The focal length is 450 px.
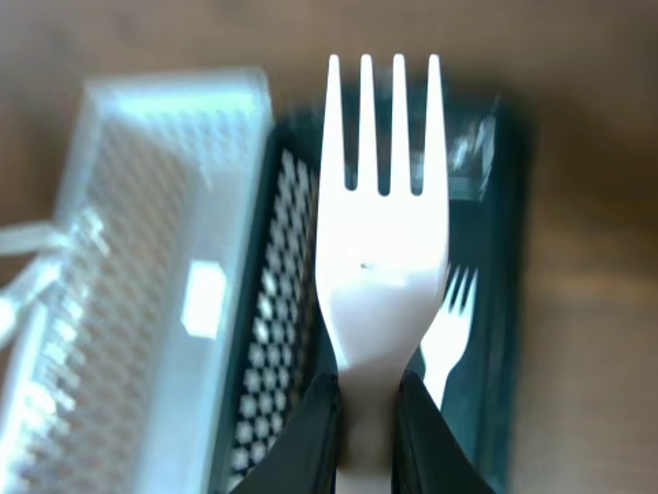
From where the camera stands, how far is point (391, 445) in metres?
0.087

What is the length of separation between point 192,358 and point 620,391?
26.3cm

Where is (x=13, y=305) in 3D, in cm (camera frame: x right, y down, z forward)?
(-26.3, 4.9, 39.2)

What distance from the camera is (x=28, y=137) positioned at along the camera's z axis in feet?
1.430

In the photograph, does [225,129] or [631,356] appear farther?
[225,129]

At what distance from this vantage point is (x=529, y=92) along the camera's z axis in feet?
0.869

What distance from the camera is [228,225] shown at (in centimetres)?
32.5

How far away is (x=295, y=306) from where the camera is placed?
25.1 centimetres

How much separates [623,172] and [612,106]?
0.041 m

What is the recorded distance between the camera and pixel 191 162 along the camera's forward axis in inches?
13.35

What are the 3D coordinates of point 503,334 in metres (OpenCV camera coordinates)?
(0.097, 0.048, 0.240)

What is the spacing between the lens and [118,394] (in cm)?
32.7

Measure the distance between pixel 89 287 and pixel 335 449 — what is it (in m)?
0.267

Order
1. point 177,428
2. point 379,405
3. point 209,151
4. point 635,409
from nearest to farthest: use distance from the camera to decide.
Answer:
point 379,405 < point 635,409 < point 177,428 < point 209,151

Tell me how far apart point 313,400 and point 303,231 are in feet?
0.575

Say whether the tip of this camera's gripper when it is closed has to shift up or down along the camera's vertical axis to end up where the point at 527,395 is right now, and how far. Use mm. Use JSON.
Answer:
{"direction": "down", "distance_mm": 47}

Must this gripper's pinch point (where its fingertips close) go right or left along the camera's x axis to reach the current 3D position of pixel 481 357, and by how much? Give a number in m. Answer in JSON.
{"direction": "right", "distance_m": 0.077}

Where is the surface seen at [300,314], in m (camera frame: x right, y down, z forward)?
(-0.015, 0.039, 0.258)

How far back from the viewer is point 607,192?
0.237 metres

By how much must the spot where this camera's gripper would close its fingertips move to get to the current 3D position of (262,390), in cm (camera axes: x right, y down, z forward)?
(-4.0, 3.6, 12.8)

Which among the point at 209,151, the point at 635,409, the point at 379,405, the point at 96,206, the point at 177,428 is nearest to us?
the point at 379,405

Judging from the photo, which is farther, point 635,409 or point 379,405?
point 635,409

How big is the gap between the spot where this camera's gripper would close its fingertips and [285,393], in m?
0.158

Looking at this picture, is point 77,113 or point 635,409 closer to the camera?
point 635,409

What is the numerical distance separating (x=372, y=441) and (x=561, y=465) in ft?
0.637

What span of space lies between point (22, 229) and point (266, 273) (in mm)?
305

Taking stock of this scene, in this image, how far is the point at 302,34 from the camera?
0.339 m
